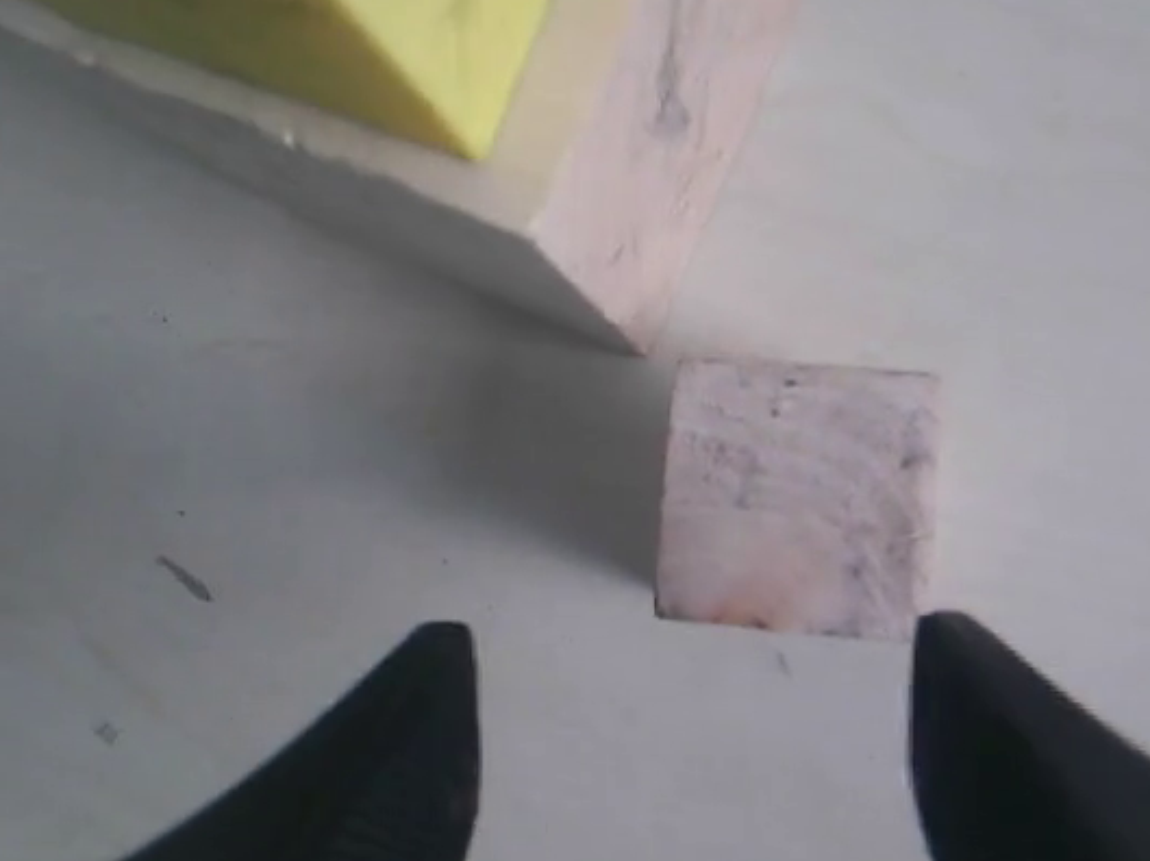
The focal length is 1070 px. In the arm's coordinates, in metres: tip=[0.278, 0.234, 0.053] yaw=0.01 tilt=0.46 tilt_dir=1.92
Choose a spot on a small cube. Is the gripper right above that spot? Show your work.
Small cube: at (798, 498)
Spot straight below the gripper: (724, 651)
Offset right in the picture ~ 0.010 m
Offset up in the picture ~ 0.022 m
Picture right, in the arm's axes = (cos(yaw), sin(yaw)) = (cos(0.01), sin(0.01)) = (1.000, 0.010)
Picture up, in the arm's axes = (-sin(yaw), cos(yaw)) = (-0.010, 1.000)
Move = offset right * picture right + offset up * picture up = 0.010 * (1.000, 0.010) + 0.022 * (-0.010, 1.000) = (0.010, 0.022) m
Goal = tip + move = (0.278, 0.234) + (0.010, 0.022) = (0.288, 0.256) m
Length of the move = sqrt(0.010**2 + 0.022**2) = 0.024 m
Lined up (within 0.02 m)? 0.024 >= 0.02, so no
